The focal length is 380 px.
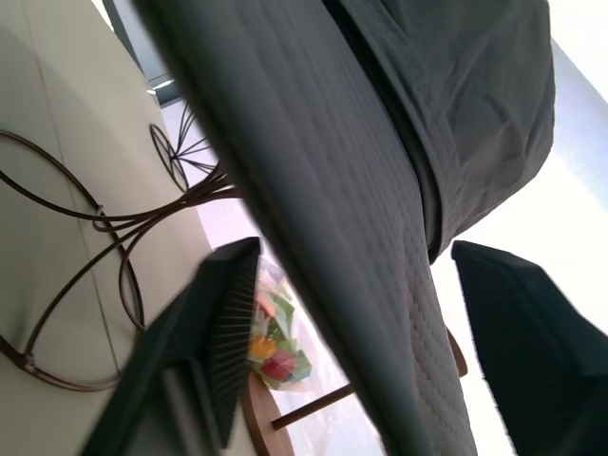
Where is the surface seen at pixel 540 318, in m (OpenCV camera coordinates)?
(0.043, 0.016, 0.066)

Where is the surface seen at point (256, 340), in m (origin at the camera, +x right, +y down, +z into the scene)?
(-0.054, 0.144, 0.478)

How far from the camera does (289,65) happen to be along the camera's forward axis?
75 millimetres

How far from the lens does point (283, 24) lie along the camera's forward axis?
8.1 cm

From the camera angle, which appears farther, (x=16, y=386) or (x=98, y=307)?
(x=98, y=307)

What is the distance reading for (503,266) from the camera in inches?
3.13

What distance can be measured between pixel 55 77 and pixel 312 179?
0.449 m

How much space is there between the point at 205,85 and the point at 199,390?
0.050 meters

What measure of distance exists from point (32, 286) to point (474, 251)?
8.33 inches

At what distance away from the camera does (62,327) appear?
201 millimetres

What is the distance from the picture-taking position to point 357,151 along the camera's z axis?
9.6cm

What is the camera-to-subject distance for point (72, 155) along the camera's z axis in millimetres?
336

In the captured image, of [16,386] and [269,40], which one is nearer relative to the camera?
[269,40]

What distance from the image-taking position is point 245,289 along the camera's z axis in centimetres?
8.7

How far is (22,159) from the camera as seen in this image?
0.249m

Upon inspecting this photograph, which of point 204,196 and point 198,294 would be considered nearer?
point 198,294

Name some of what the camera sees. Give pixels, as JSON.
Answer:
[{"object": "hat stand", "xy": [169, 206]}]
